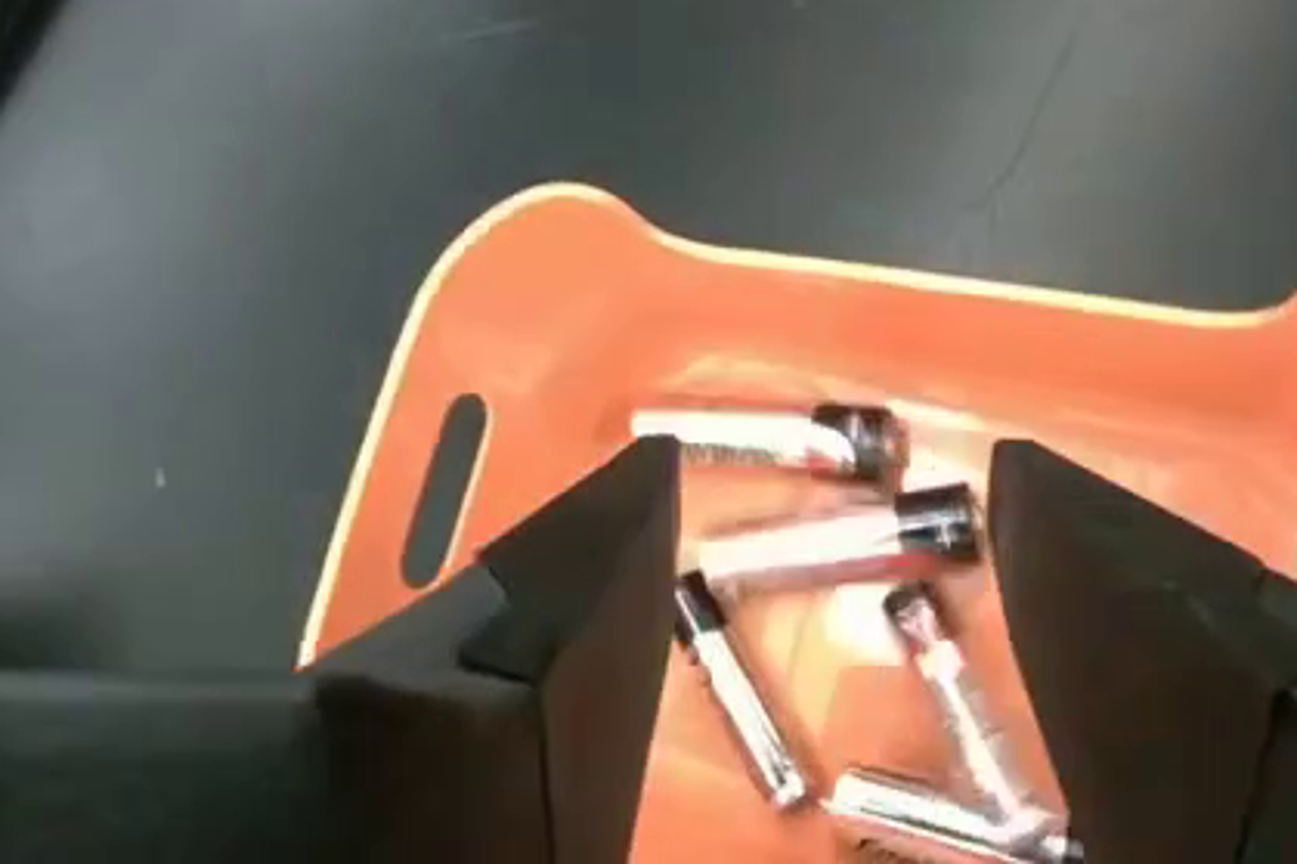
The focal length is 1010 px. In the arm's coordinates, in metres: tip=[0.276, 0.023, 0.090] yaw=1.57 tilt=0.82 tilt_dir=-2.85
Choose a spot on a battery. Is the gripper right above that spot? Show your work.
Battery: at (905, 537)
Going straight down, the gripper lands at: (945, 608)
Offset right in the image ~ -0.006 m
Offset up in the image ~ 0.013 m
Image right, in the arm's axes = (cos(yaw), sin(yaw)) = (cos(1.57), sin(1.57)) = (0.001, 1.000)
Image up, in the arm's axes = (-sin(yaw), cos(yaw)) = (-1.000, 0.001)
Move = offset right * image right + offset up * image up = -0.006 * (0.001, 1.000) + 0.013 * (-1.000, 0.001) = (-0.013, -0.006) m
Target = tip + move = (0.276, 0.023) + (-0.013, -0.006) = (0.263, 0.017) m
Distance to move = sqrt((-0.013)**2 + (-0.006)**2) = 0.014 m
Lined up (within 0.02 m)? 0.014 < 0.02, so yes
